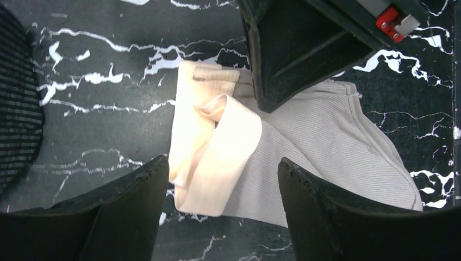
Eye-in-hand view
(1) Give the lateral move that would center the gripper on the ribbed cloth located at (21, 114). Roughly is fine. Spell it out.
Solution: left fourteen centimetres
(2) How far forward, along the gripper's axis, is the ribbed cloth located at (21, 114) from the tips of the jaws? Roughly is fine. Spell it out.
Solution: three centimetres
